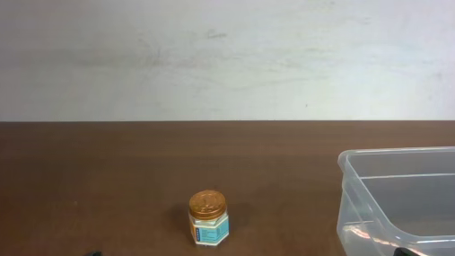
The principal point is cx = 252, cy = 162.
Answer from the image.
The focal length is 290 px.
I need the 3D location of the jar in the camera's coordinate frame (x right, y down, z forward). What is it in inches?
(-1.8, 1.7, 12.1)
